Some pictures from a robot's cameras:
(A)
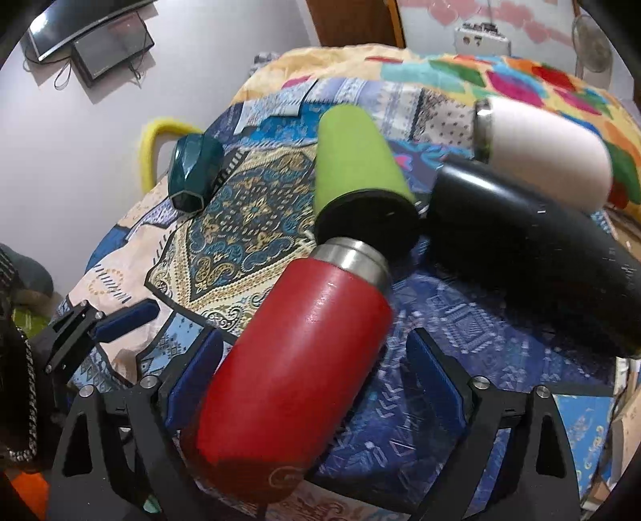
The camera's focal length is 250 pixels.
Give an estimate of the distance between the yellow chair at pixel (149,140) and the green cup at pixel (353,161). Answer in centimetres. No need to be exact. ~128 centimeters
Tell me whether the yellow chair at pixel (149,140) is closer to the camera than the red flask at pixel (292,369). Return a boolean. false
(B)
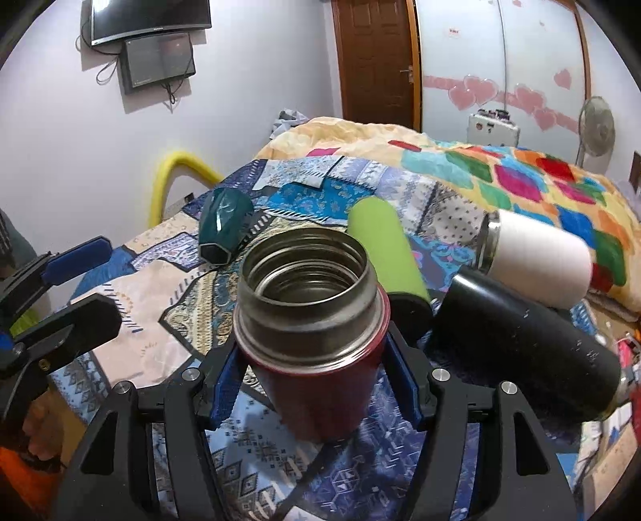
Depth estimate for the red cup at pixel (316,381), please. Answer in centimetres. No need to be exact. ~8 centimeters
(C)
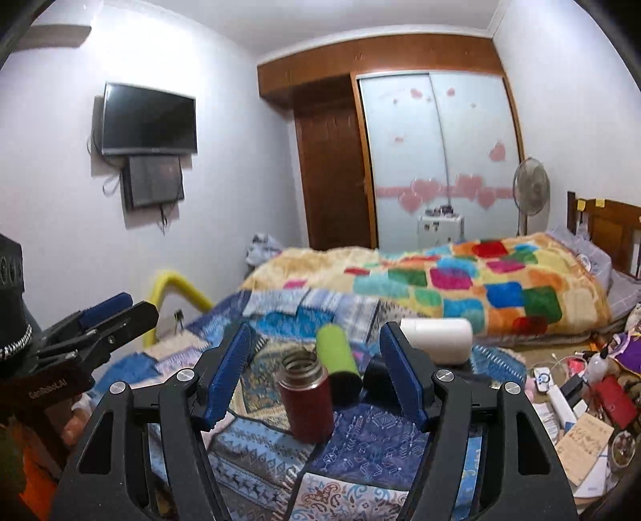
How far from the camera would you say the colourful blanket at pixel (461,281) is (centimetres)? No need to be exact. ~78 centimeters
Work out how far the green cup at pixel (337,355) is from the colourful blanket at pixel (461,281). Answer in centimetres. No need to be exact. ~64 centimeters
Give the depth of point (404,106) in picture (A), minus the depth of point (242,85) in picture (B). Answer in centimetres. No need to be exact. -93 centimeters
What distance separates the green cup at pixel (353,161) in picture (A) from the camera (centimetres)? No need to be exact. ~14 centimeters
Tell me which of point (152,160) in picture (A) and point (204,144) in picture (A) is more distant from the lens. point (152,160) in picture (A)
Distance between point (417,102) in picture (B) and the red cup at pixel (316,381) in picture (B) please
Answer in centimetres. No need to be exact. ~214 centimeters
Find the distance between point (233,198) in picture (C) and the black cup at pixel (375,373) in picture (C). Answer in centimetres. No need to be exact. ~193 centimeters
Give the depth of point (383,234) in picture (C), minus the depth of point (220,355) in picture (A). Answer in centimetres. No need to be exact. 216 centimeters
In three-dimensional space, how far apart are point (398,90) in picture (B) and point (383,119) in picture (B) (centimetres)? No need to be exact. ~39 centimeters
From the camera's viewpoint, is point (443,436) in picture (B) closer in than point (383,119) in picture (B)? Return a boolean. true
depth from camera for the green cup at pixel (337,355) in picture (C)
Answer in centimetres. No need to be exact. ~38 centimeters
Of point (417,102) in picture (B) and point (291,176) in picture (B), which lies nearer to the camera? point (291,176) in picture (B)
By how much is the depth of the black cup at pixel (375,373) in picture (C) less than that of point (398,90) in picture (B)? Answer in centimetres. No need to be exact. 164 centimeters
